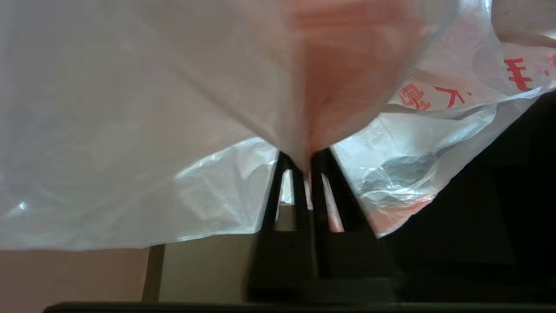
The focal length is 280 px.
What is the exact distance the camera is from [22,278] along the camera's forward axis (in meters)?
0.286

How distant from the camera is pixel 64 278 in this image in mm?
314

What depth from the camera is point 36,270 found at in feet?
0.969

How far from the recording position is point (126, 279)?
37.3cm

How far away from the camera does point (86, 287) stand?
0.331m

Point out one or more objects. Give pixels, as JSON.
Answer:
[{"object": "new bag", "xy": [173, 130]}]

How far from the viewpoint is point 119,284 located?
36.5 centimetres
